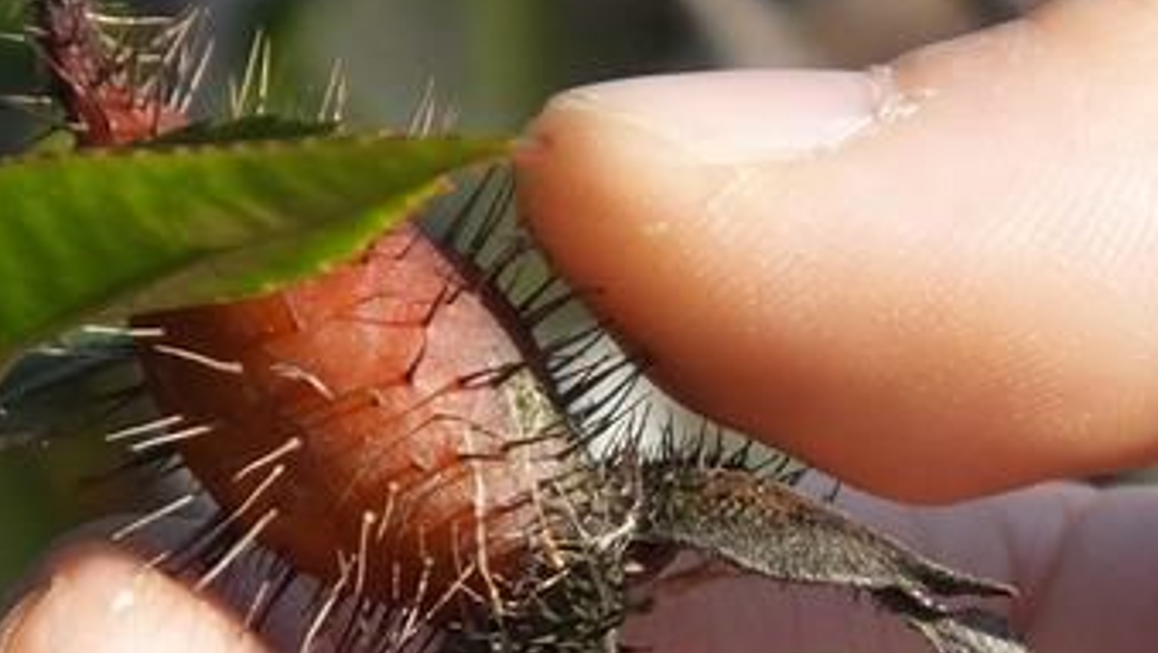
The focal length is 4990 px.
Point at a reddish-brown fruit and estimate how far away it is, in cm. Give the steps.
Location: (374, 422)
Opposite edges: (152, 326), (555, 497)
Size in pixels = √((555 - 152)² + (497 - 326)²) = 438 px
Physical size ≈ 1.7 cm
Distance from the camera = focal length · physical size / size in pixels = 4990 · 1.7 / 438 = 19.4 cm
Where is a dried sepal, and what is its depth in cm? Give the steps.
Location: (828, 558)
Opposite edges: (640, 473), (1026, 647)
Size in pixels = √((1026 - 640)² + (647 - 473)²) = 423 px
Physical size ≈ 1.7 cm
Distance from the camera = focal length · physical size / size in pixels = 4990 · 1.7 / 423 = 20.1 cm
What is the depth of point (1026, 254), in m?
0.224
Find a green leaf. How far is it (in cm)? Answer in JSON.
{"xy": [179, 223], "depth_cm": 17.2}
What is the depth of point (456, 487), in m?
0.198
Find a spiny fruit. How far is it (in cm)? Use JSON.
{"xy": [493, 521], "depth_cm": 19.9}
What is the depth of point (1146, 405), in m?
0.228
